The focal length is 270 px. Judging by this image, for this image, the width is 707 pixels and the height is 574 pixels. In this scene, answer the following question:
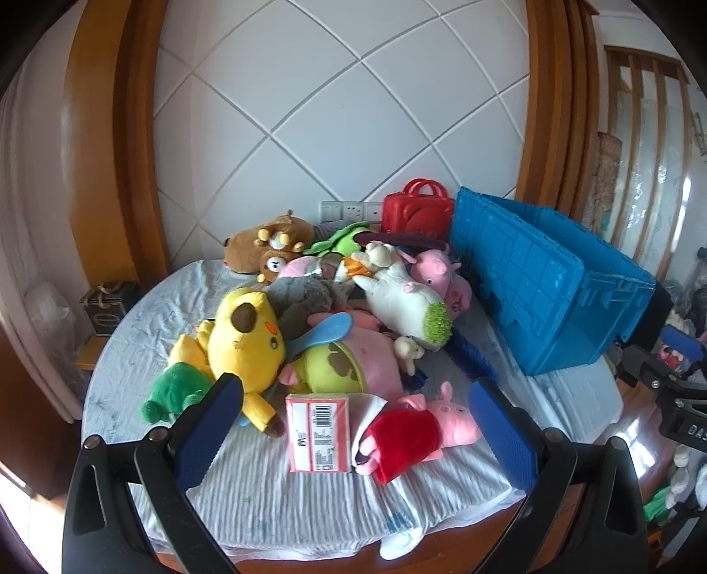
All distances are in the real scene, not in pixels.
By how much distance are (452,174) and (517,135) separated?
1.367 feet

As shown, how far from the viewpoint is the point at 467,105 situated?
805mm

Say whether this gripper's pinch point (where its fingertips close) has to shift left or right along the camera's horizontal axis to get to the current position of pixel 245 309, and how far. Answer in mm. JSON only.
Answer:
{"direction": "left", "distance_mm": 124}

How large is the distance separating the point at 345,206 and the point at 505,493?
0.978m

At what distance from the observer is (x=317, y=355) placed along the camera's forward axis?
0.416m

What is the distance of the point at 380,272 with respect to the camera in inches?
21.55

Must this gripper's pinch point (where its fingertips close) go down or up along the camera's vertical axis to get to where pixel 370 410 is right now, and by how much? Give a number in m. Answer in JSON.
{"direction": "down", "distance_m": 0.123}

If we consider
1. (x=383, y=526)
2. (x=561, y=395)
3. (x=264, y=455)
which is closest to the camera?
(x=383, y=526)

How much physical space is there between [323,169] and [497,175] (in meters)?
0.761

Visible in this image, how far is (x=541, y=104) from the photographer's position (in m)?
0.706

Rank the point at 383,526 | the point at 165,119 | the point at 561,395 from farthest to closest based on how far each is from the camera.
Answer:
1. the point at 165,119
2. the point at 561,395
3. the point at 383,526

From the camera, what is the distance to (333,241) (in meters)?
0.694

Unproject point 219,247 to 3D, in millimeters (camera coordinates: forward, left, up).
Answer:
(961, 524, 200)

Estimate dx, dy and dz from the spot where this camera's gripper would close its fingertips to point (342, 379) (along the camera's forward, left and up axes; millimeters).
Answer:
(266, 15, -87)

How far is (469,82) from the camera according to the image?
0.745 m

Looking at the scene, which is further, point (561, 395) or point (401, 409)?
point (561, 395)

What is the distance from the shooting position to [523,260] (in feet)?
1.588

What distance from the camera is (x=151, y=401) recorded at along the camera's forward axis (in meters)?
0.324

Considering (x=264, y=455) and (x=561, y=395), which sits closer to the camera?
(x=264, y=455)

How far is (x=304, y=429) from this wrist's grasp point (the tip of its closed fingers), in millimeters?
254

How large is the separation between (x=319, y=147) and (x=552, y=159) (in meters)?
0.995

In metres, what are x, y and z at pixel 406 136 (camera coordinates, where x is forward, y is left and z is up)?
(0.861, -0.199, 0.599)

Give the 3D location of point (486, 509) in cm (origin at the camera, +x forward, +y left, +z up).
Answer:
(30.4, -21.9, -34.6)

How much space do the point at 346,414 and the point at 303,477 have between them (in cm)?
13.0

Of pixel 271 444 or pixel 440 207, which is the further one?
pixel 440 207

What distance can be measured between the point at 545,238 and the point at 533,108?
2.748ft

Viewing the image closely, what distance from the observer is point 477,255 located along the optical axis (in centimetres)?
69.3
